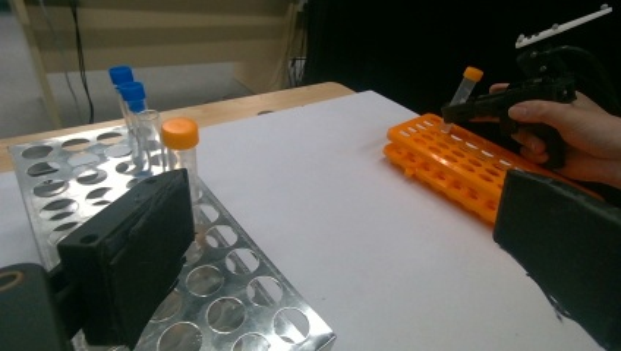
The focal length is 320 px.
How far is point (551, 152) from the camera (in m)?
0.37
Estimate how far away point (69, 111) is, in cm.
149.5
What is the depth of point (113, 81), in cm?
23.8
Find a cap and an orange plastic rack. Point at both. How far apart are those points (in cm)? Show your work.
Cap: at (179, 127), depth ≈ 18.5 cm
Orange plastic rack: at (456, 161), depth ≈ 38.9 cm
Offset in the image plane ≈ 25.5 cm
Depth offset = 38.9 - 18.5 = 20.4 cm
Straight-line distance = √(offset in the image plane² + depth offset²) = √(25.5² + 20.4²) = 32.7 cm
